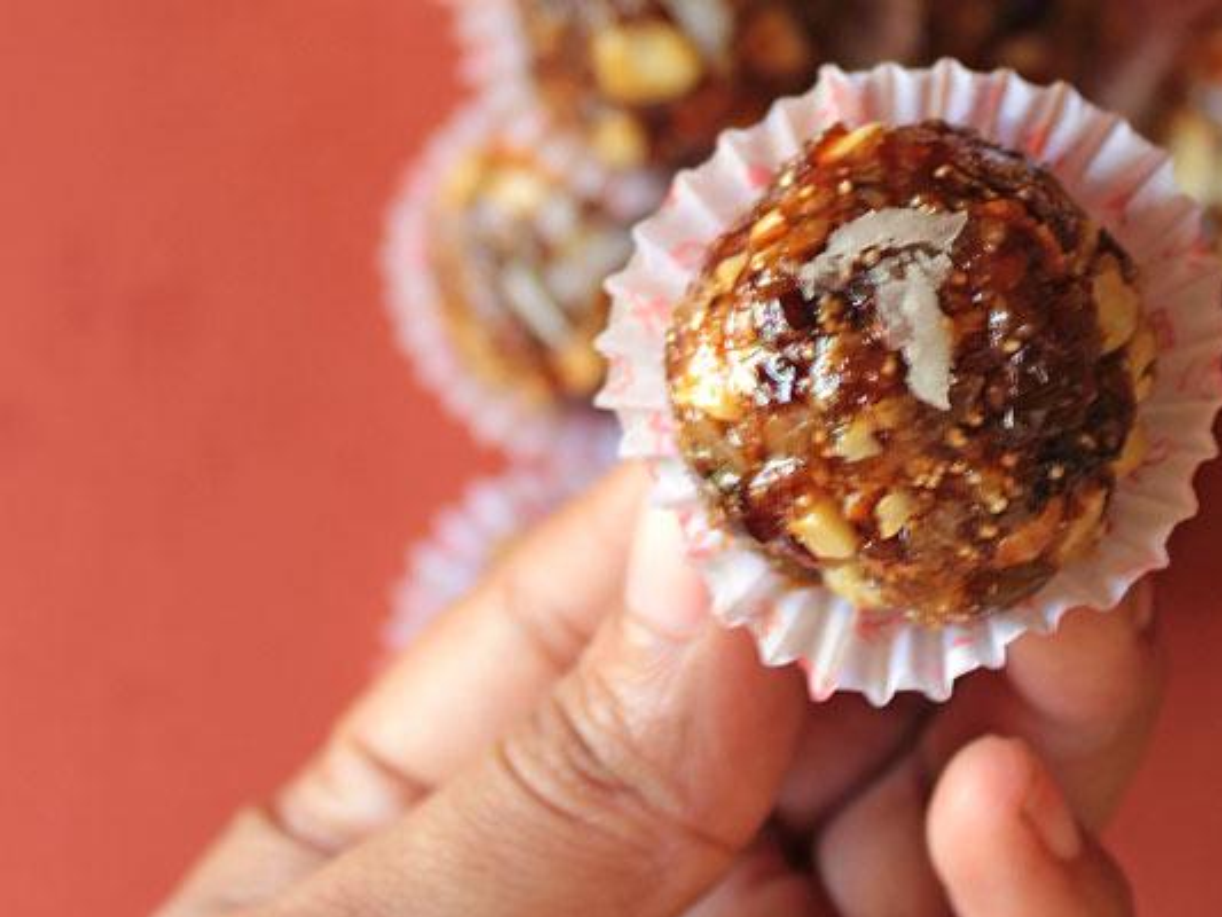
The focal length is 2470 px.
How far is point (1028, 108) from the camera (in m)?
0.186
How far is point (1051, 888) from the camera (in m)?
0.187
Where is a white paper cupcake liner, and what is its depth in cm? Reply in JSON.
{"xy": [1163, 416], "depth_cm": 18.7}
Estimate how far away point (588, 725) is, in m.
0.190
